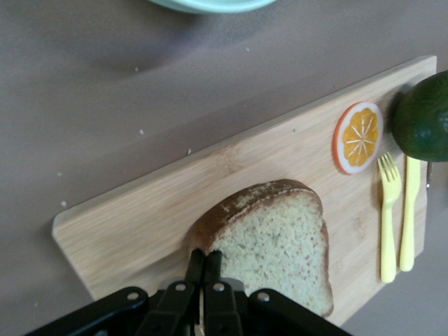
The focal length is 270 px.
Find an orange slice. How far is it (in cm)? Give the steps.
Pixel: (358, 133)
Opposite edges: (347, 173), (367, 102)
Apparent span = √((367 − 347)² + (173 − 102)²) = 74 px
True span ≈ 5.7 cm
Depth = focal length × true span / apparent span = 270 × 5.7 / 74 = 20.8 cm
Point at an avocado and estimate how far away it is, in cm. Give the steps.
Pixel: (418, 122)
Opposite edges: (419, 82), (419, 159)
Apparent span = 159 − 82 = 77 px
True span ≈ 5.9 cm
Depth = focal length × true span / apparent span = 270 × 5.9 / 77 = 20.7 cm
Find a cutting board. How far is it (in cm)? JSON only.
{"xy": [120, 239], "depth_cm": 14.5}
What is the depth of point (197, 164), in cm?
15.6
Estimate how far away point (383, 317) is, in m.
0.361
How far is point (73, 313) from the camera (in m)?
0.100
